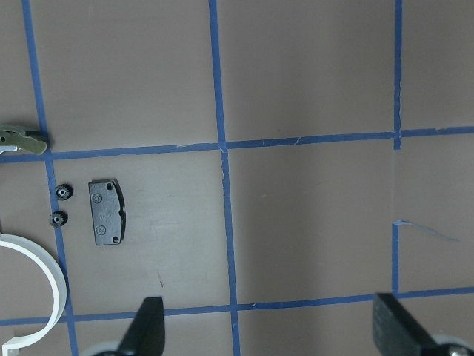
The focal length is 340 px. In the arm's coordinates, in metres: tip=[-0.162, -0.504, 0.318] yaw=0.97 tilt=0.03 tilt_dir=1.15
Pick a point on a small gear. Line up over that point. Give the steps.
Small gear: pixel (58, 218)
Going straight down, the gripper lands at: (242, 195)
Error right in the picture ~ -0.255 m
Error up in the picture ~ -0.023 m
Picture right, in the arm's axes = (cos(yaw), sin(yaw)) = (cos(0.97), sin(0.97)) = (0.565, 0.825)
Picture up, in the arm's axes = (-sin(yaw), cos(yaw)) = (-0.825, 0.565)
Move = error right * picture right + error up * picture up = -0.255 * (0.565, 0.825) + (-0.023) * (-0.825, 0.565) = (-0.125, -0.223) m
New position = tip + move = (-0.162, -0.504) + (-0.125, -0.223) = (-0.287, -0.727) m
Length of the move = sqrt((-0.125)**2 + (-0.223)**2) = 0.256 m
Lined up before the move (within 0.02 m)? 0.256 >= 0.02, so no
